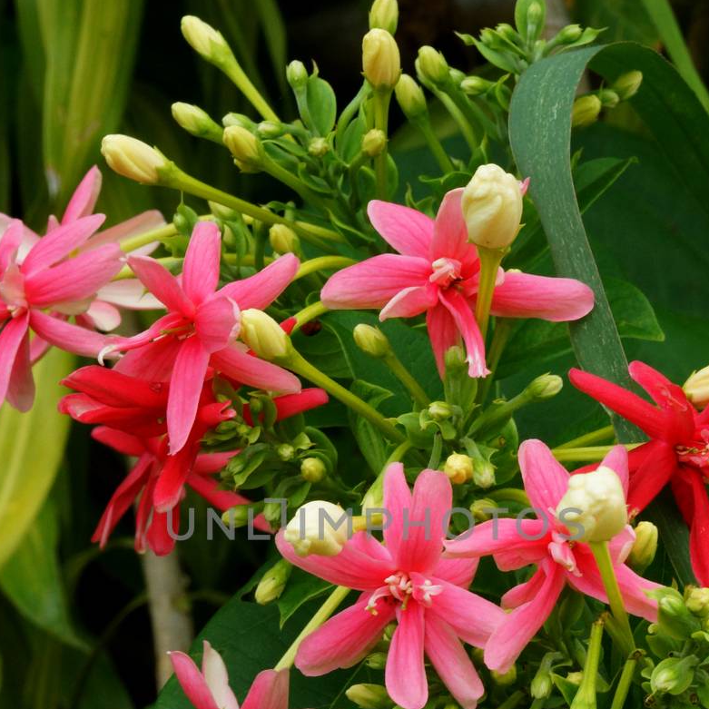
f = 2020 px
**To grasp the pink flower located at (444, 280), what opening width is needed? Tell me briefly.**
Approximately 3.4 centimetres.

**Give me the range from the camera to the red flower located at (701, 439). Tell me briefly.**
Close to 27.3 centimetres.

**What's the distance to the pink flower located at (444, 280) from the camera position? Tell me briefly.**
27.7 centimetres, roughly.

